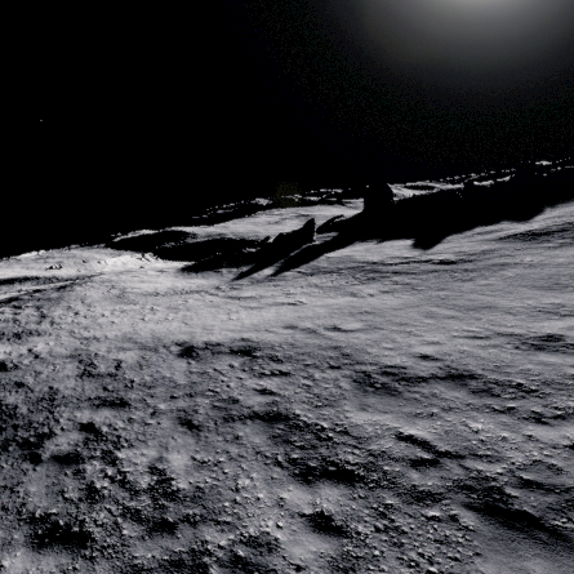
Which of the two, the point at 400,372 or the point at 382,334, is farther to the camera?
the point at 382,334

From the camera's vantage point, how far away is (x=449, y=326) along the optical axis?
12964 millimetres

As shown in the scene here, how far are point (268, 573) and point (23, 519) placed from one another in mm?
4214

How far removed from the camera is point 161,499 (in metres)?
6.61

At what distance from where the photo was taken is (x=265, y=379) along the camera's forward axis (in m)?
10.5

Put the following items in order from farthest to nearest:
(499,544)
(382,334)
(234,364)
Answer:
(382,334) > (234,364) > (499,544)

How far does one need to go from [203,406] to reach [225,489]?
290 centimetres

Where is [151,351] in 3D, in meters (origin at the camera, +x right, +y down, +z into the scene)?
(-4.60, 2.18, 13.46)

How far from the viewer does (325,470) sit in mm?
6988

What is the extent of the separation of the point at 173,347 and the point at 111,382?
108 inches

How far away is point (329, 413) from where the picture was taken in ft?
28.5

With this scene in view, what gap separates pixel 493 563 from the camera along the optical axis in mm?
5185

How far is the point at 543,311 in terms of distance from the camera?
43.3 feet

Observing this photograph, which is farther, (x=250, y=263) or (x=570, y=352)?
(x=250, y=263)

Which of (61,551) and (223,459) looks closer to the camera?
(61,551)

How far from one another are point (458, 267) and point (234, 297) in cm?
1111

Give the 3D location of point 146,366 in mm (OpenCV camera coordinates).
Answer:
(-4298, 2427, 12119)

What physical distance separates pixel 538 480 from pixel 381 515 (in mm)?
2250

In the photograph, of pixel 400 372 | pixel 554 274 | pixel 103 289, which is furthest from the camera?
pixel 103 289

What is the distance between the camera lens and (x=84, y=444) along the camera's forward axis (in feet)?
27.2

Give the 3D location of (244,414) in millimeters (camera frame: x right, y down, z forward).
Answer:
(-971, 2740, 8914)

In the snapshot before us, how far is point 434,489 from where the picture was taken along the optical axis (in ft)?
20.9

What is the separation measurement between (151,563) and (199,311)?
13593mm
